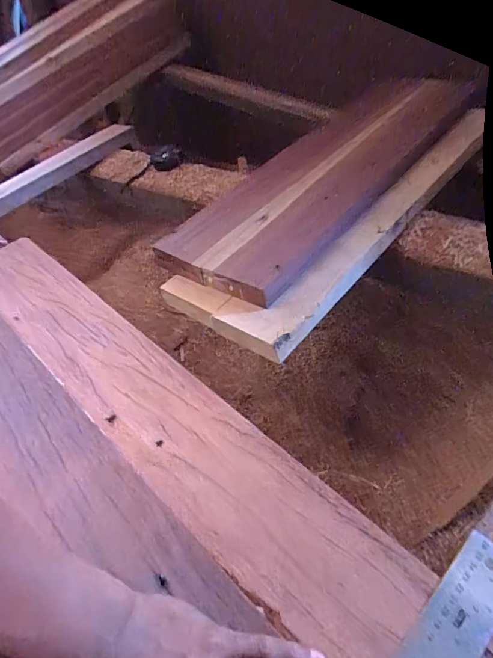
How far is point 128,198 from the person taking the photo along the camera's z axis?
112.9 centimetres

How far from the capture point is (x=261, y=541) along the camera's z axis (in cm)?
35.3

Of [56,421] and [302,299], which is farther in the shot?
[302,299]

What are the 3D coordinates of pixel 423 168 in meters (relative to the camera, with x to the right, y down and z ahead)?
(0.308, -0.279, 0.749)

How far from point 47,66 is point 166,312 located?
807 mm

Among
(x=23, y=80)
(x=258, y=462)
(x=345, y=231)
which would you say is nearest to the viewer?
(x=258, y=462)

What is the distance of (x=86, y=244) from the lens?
1.403 metres

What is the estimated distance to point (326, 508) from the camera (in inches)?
14.42

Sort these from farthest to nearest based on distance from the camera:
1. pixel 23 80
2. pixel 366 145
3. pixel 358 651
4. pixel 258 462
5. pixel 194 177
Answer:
pixel 23 80
pixel 194 177
pixel 366 145
pixel 258 462
pixel 358 651

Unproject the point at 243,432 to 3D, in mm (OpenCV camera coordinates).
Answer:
(-3, 101, 423)

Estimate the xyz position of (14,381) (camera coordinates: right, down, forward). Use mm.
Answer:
(-272, 61, 506)

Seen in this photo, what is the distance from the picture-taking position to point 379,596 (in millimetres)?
317

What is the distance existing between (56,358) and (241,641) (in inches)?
14.66

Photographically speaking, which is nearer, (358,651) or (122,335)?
(358,651)

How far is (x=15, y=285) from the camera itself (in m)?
0.633

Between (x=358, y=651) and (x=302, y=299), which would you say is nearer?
(x=358, y=651)

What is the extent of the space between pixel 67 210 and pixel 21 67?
17.40 inches

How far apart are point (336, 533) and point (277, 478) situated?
6.6cm

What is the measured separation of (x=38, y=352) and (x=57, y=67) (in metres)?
1.065

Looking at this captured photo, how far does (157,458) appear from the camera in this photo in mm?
418

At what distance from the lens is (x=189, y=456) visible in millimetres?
416

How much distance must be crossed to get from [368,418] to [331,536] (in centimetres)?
65.9

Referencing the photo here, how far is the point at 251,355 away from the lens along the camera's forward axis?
0.969m
